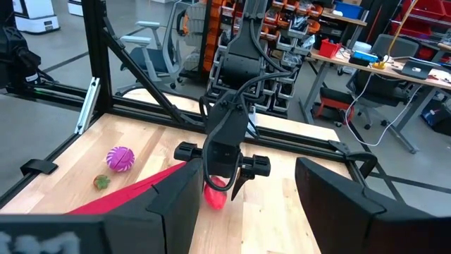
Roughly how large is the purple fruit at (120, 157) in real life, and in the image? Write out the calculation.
True size ≈ 5.2 cm
Endpoints: (120, 147), (120, 171)
Size in the image = 171 - 147 = 24 px
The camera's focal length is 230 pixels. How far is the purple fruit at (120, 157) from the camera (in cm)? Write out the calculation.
Distance = focal length * true size / size in the image = 230 * 5.2 / 24 = 49.8 cm
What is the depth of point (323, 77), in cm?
251.9
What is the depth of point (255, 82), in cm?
35.5
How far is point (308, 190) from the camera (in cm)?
9.0
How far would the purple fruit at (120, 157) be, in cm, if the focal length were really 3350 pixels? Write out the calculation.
Distance = focal length * true size / size in the image = 3350 * 5.2 / 24 = 725.8 cm
